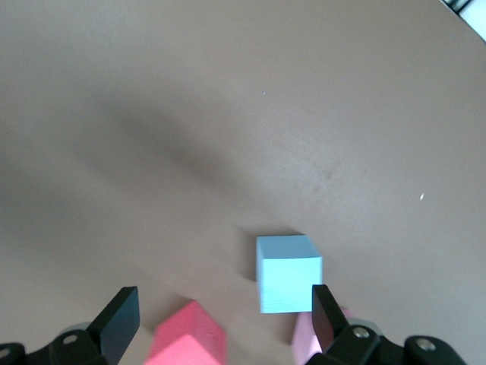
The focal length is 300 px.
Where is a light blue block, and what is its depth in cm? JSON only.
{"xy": [289, 282], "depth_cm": 29.2}
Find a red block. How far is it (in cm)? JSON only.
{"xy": [187, 338], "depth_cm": 30.1}
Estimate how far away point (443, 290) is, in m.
0.360
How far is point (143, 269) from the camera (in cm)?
34.8
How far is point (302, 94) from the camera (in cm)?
31.5
